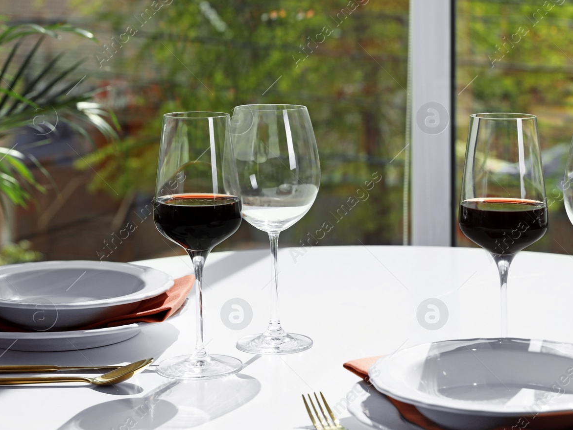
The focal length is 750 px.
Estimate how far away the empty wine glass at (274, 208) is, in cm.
85.8
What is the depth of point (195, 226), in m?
0.79
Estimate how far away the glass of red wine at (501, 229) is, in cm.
79.0
